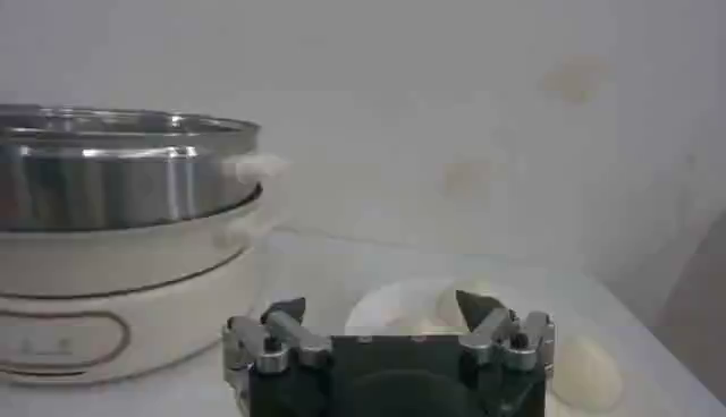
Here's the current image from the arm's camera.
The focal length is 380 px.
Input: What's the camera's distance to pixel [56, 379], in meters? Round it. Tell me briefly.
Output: That's 0.30 m.
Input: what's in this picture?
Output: a dark gripper faces a white table holding a cream and silver steamer-like pot on the left and a white plate with pale, bun-like things, against a stained white wall.
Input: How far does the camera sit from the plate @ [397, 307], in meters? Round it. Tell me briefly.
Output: It's 0.48 m away.
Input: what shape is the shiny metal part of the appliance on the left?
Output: round, like a short cylinder
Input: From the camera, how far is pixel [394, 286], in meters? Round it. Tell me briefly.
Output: Somewhere near 0.51 m.
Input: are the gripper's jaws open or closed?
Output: open, with a gap between them
